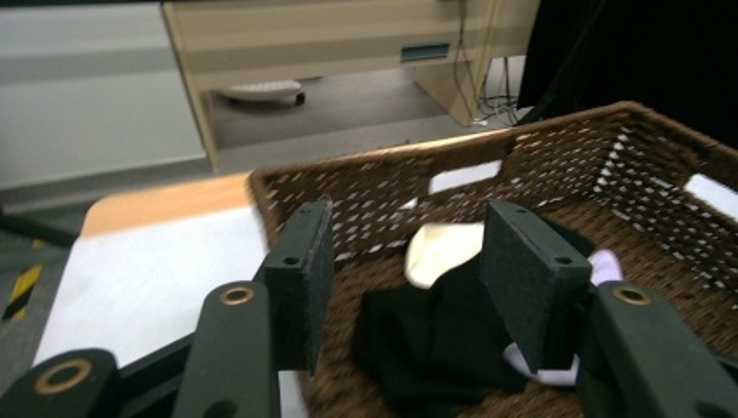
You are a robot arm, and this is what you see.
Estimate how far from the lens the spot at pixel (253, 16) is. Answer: 49.2 in
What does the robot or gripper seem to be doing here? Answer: It seems to be reaching into a basket to pick up pieces of cloth.
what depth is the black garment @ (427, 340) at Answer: 10.5 in
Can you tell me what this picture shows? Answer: A dark two-fingered gripper is held over a brown woven basket containing black, cream and pale purple fabric, with a table and office-like furniture around it.
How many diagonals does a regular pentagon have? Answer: A regular pentagon has five diagonals.
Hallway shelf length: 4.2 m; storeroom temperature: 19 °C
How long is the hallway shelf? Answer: 4.2 m
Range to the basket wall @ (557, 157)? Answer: 15.0 in
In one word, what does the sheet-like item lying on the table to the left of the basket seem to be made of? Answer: Paper
